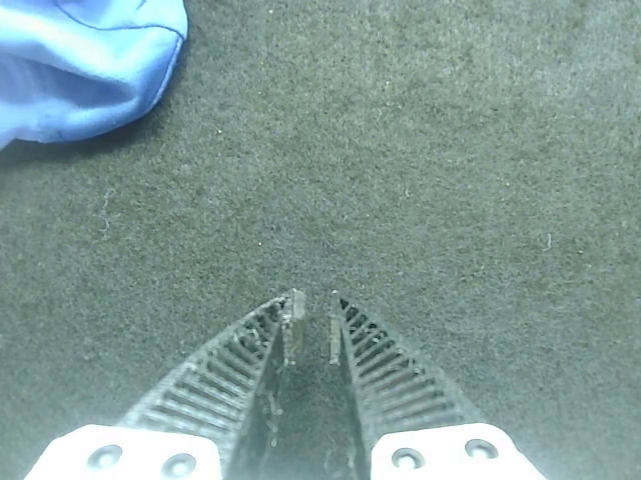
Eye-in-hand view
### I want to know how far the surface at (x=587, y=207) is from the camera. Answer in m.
0.140 m.

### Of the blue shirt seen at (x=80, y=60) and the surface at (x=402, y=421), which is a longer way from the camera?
The blue shirt seen at (x=80, y=60).

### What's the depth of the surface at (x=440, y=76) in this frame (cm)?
15.0 cm.

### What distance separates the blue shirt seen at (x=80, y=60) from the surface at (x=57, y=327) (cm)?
8.8 cm.

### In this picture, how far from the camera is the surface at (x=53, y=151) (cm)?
16.2 cm.

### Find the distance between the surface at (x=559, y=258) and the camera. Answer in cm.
13.9 cm.

